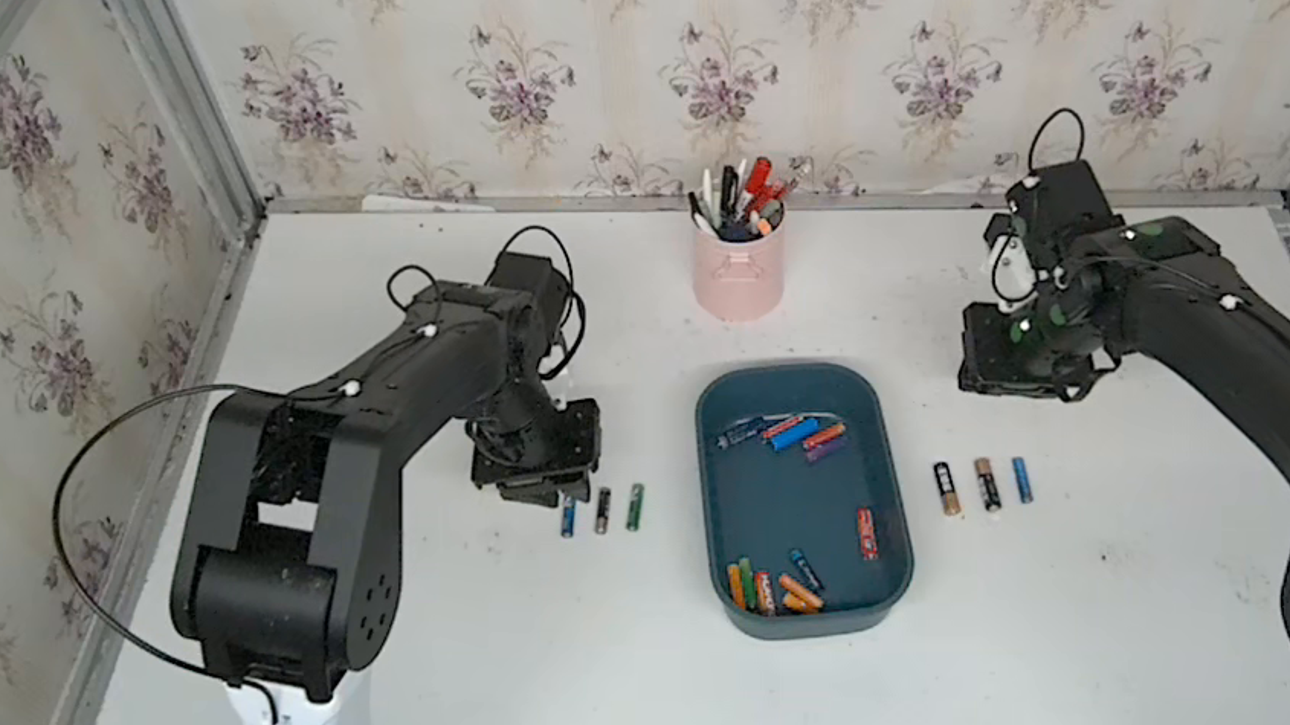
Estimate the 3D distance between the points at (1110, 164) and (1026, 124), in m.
0.127
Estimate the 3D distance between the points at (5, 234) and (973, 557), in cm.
83.8
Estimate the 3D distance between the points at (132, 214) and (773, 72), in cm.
64.3
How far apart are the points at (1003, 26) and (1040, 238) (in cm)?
40.9
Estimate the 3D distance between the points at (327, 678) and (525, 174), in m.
0.767
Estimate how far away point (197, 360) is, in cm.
115.1
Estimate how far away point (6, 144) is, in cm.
88.2
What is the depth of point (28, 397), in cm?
90.7
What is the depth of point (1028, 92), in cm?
118.2
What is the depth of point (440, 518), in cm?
100.0
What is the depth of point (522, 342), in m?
0.759
